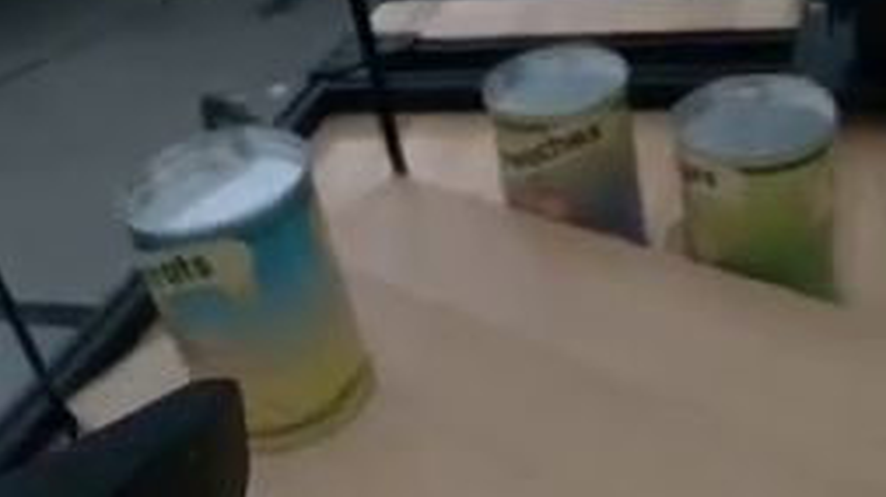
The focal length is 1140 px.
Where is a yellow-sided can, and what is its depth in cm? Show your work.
Pixel: (751, 120)
Edge pixels: (753, 277), (757, 77)
Size in pixels = √((757 - 753)² + (277 - 77)²) = 200 px
True size ≈ 8.5 cm
Depth = focal length · true size / size in pixels = 1140 · 8.5 / 200 = 48.5 cm
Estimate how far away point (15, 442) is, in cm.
48.8
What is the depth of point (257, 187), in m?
0.379
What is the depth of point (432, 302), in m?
0.476
